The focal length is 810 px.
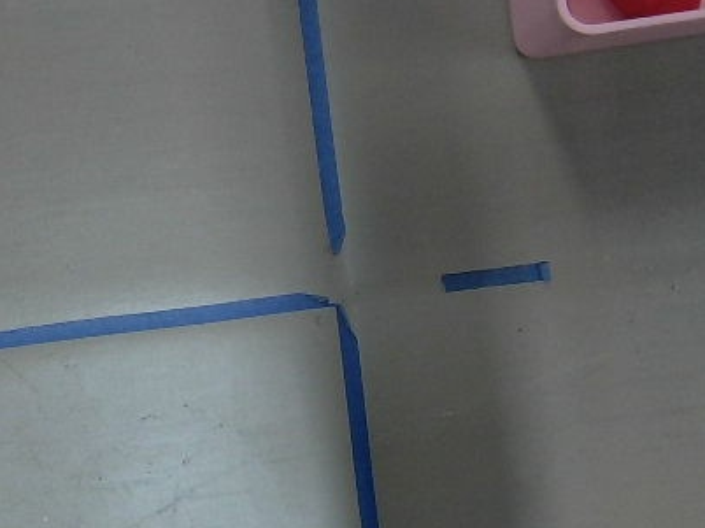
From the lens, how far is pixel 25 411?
451 mm

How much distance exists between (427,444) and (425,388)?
0.033 m

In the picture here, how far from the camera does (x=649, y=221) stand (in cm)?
46.5

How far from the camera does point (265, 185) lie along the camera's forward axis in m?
0.452

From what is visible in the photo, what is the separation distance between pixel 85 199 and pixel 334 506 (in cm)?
22.4

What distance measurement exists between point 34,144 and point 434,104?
0.221 meters

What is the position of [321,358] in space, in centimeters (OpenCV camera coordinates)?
(-1.7, 5.4, 45.9)

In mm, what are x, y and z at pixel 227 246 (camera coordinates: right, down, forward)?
(-70, -10, 452)

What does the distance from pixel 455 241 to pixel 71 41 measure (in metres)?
0.238

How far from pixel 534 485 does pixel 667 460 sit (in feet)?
0.255

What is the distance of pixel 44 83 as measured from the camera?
44.2cm

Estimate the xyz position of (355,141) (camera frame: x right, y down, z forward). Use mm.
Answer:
(1, -68, 453)

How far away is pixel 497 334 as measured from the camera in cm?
46.4

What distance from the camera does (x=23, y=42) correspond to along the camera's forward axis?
17.31 inches

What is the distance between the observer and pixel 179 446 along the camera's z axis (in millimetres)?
457

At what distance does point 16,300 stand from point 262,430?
15.6cm

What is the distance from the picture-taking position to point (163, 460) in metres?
0.457

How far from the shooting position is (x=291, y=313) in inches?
17.98

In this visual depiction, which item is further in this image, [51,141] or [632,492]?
[632,492]
